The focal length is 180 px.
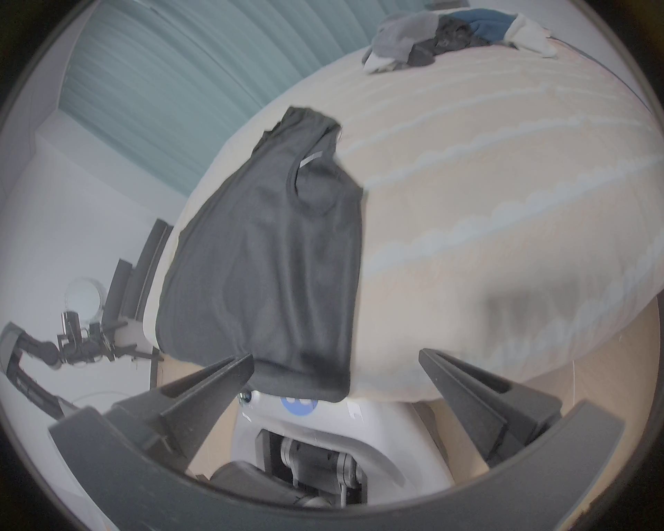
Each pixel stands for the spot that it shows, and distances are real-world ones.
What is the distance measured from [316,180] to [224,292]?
6.85 inches

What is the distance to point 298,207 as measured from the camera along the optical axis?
18.5 cm

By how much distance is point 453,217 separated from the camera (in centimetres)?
10.3

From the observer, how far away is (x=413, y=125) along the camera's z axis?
15.4 centimetres

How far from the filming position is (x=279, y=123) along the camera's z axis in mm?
345

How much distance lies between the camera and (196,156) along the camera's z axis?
1.52m

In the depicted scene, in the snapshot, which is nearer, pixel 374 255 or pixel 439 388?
pixel 439 388

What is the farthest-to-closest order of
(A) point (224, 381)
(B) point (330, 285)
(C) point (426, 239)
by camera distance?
(B) point (330, 285) > (C) point (426, 239) > (A) point (224, 381)

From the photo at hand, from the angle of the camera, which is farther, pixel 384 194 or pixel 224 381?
pixel 384 194

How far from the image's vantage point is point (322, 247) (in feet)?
0.48

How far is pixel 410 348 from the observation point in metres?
0.09

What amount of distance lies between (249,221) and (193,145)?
2.17 metres

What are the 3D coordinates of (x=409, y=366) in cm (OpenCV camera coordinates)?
(4.5, 5.8, 9.1)

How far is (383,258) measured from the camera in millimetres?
120

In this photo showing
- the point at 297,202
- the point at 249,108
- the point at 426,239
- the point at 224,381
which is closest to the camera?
the point at 224,381

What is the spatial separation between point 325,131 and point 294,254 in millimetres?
205

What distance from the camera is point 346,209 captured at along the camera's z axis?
14.8cm

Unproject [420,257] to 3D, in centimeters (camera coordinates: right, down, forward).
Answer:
(5.6, -0.5, 10.7)

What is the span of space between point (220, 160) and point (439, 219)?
988mm

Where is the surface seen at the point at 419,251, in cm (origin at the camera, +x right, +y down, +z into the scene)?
(5.6, -0.9, 10.9)

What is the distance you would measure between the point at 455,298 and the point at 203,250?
15.40 inches

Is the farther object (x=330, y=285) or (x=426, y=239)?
(x=330, y=285)

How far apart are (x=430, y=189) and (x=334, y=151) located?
14.0 cm
